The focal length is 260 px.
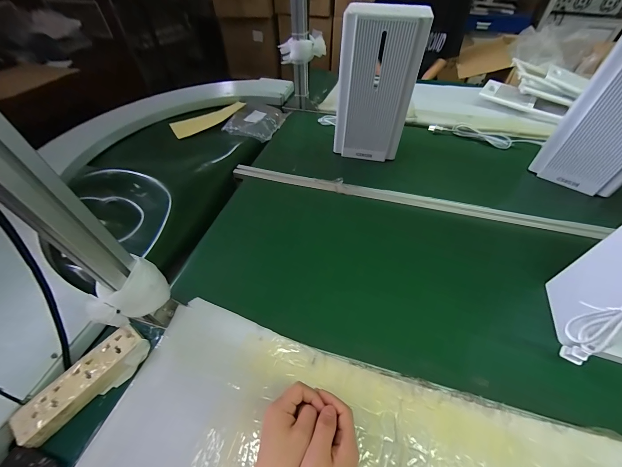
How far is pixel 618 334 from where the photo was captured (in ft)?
1.051

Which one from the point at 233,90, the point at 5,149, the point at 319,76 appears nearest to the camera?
the point at 5,149

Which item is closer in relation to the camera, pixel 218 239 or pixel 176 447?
pixel 176 447

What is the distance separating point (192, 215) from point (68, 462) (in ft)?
1.595

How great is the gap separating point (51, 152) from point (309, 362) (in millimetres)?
1010

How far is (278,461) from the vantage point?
0.951ft

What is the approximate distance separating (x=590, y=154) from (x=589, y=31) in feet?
4.393

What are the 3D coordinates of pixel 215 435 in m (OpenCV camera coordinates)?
(-0.136, 0.284, 0.371)

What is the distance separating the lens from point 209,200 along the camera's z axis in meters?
0.725

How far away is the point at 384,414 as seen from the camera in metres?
0.375

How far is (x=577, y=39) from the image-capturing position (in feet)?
4.449

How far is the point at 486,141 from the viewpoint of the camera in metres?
0.864

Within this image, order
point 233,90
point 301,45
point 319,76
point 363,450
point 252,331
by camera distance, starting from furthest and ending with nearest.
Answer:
point 319,76, point 233,90, point 301,45, point 252,331, point 363,450

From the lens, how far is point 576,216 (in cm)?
73.4

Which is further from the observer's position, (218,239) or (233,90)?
(233,90)

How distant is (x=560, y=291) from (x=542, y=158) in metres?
0.456

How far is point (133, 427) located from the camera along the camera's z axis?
373 mm

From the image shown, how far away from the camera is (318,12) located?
167.3 cm

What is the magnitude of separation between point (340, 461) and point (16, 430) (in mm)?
434

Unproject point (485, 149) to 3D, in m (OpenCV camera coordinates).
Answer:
(0.574, -0.278, 0.866)

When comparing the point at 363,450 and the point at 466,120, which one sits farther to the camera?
the point at 466,120

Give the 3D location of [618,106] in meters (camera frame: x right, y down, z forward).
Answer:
(0.690, -0.284, 0.592)

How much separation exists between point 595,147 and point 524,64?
58.5 centimetres
